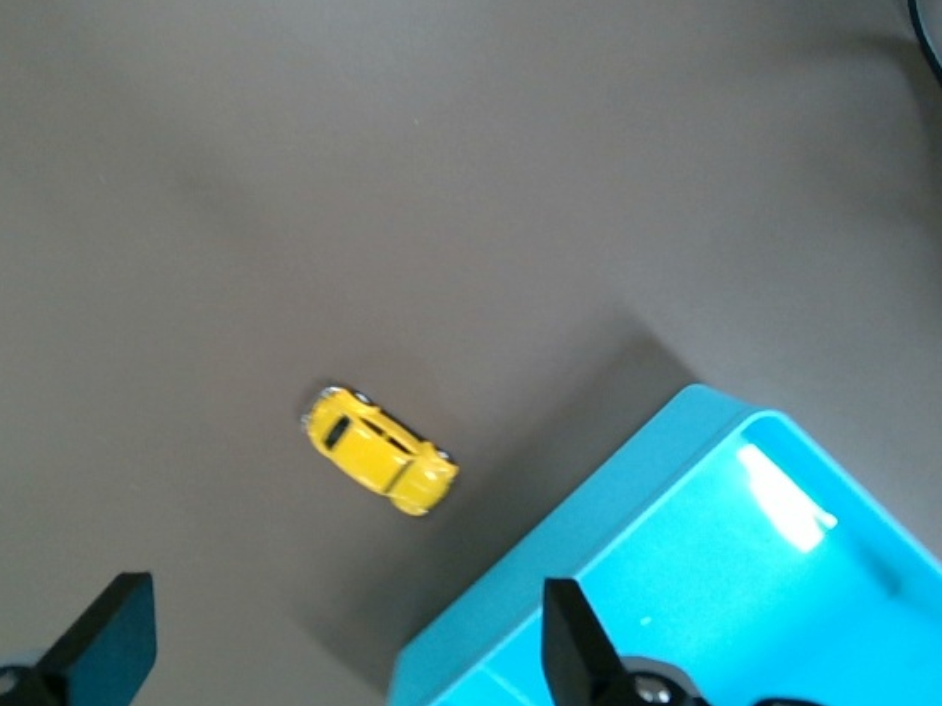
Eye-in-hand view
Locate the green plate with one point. I can't answer that: there isn't a green plate in the photo.
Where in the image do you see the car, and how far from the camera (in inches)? (382, 449), 17.2 inches
